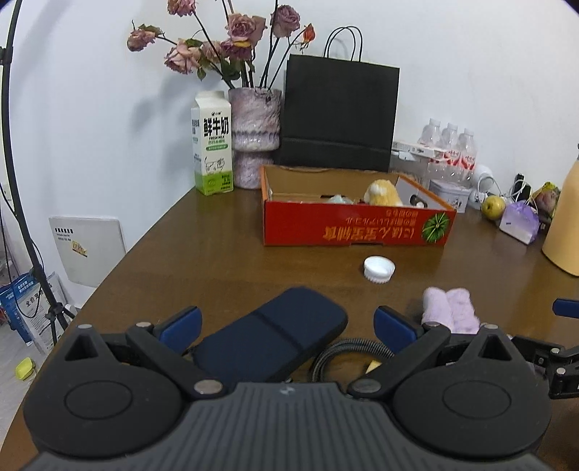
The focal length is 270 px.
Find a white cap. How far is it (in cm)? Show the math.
Location: (379, 269)
Endpoints: (363, 264), (393, 274)
Apparent size = sqrt((393 - 363)^2 + (274 - 264)^2) = 32 px
Actual size ≈ 4.1 cm
Depth = focal length * actual size / apparent size = 270 * 4.1 / 32 = 34.6 cm
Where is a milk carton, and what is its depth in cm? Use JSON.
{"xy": [212, 145], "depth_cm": 54.0}
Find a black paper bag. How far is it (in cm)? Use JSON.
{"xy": [340, 116], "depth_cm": 54.7}
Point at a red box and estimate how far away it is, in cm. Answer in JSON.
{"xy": [356, 225], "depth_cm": 39.0}
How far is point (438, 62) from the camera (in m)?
0.542
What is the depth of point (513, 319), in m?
0.257
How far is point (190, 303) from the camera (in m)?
0.280
